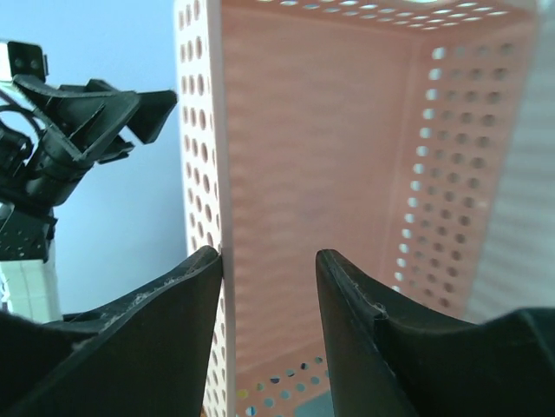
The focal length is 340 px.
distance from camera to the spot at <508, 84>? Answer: 21.6 centimeters
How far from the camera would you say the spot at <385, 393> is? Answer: 6.4 centimeters
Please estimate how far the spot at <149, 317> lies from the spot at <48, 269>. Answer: 48.6 centimeters
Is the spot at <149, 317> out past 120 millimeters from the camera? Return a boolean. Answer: false
